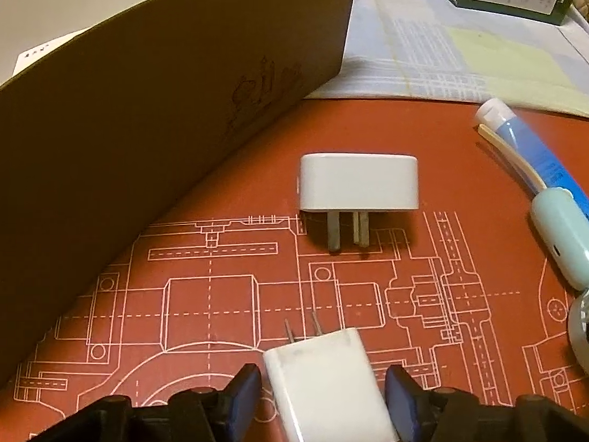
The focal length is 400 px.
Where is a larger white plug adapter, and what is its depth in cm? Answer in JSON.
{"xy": [358, 184], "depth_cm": 17.5}
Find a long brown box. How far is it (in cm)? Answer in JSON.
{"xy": [119, 123], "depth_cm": 14.4}
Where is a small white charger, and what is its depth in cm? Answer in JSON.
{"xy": [328, 391], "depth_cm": 14.2}
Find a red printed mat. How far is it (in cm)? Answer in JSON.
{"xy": [440, 123], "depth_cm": 27.6}
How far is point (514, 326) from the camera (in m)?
0.198
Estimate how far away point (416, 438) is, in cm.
10.1
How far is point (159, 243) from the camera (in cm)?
20.2
